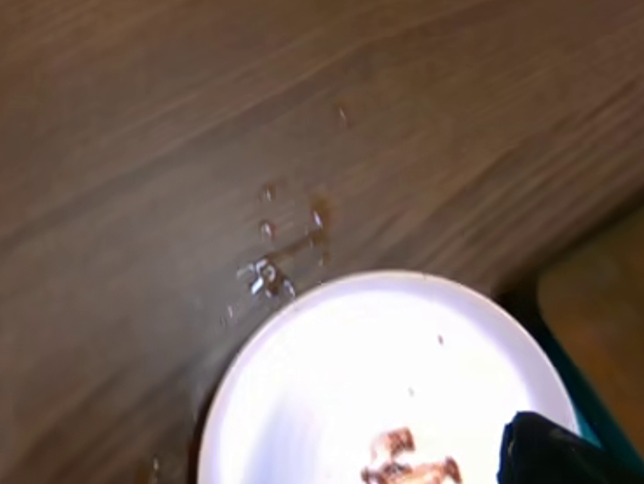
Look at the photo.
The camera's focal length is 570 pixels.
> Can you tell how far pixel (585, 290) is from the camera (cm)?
34.9 centimetres
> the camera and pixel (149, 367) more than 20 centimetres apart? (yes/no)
Yes
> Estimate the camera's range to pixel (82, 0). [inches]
12.9 inches
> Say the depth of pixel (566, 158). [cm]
37.7 centimetres
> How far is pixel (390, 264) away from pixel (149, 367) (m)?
0.145 metres
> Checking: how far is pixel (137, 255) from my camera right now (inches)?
11.7 inches
